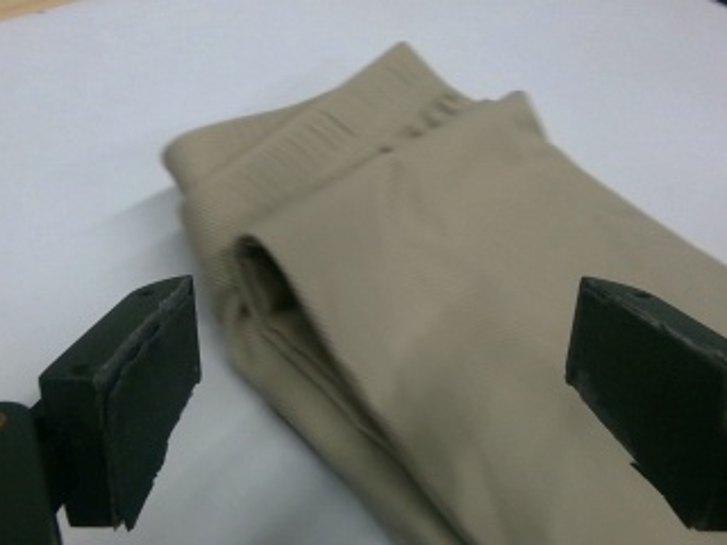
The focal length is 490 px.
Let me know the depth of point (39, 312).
About 5.4 inches.

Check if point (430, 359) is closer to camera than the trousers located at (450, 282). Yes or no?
Yes.

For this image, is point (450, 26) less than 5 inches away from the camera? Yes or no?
No.

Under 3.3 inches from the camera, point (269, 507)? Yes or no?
No.

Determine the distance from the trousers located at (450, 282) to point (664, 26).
About 12.0 inches.

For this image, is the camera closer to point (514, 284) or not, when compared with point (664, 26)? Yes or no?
Yes.

